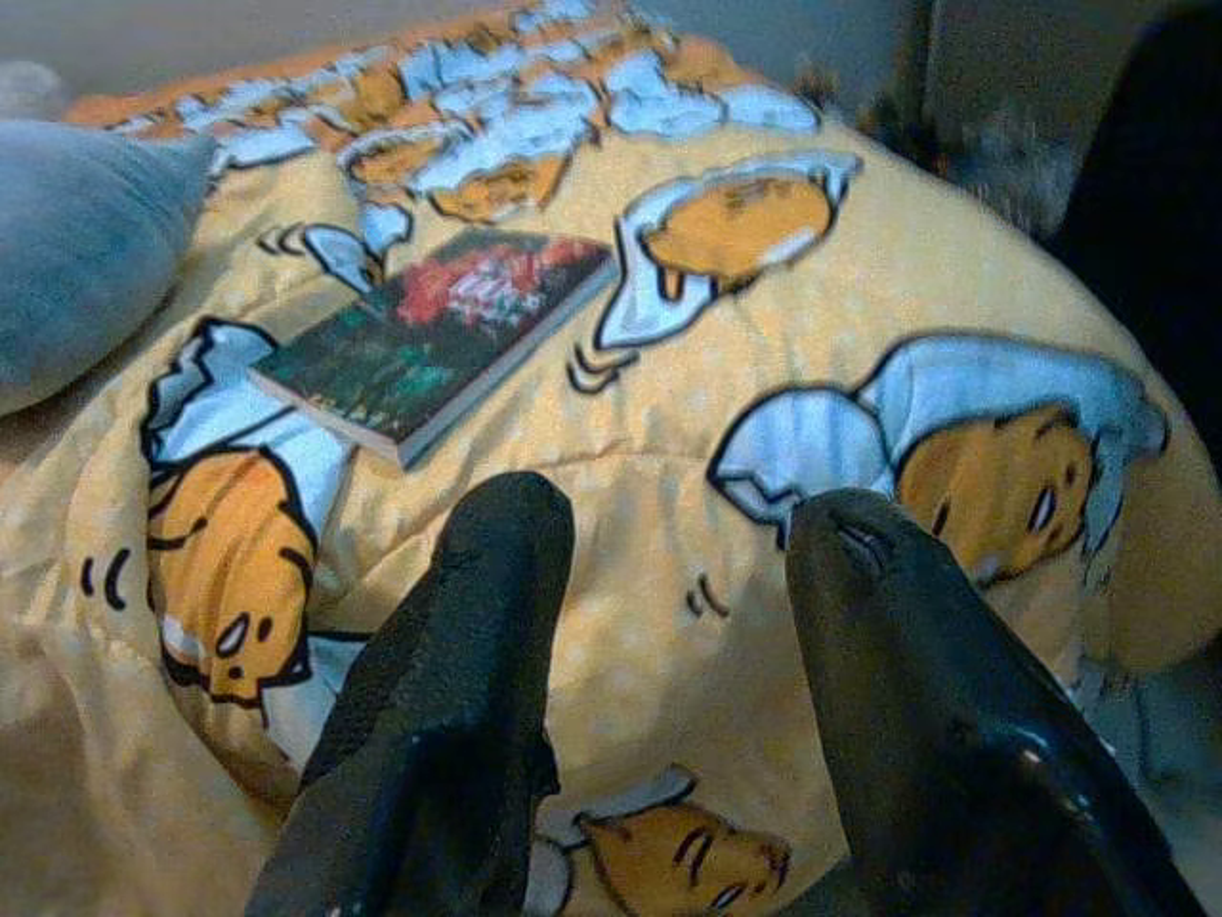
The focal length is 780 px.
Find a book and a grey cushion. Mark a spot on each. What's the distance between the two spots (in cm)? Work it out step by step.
Book: pixel (388, 371), depth ≈ 45.5 cm
Grey cushion: pixel (100, 209), depth ≈ 46.7 cm
Offset in the image plane ≈ 20.4 cm
Depth offset = 46.7 − 45.5 = 1.2 cm
Total distance = √(offset in the image plane² + depth offset²) = √(20.4² + 1.2²) = 20.4 cm
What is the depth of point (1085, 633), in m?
0.524
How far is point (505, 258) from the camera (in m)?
0.531
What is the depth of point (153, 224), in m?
0.498
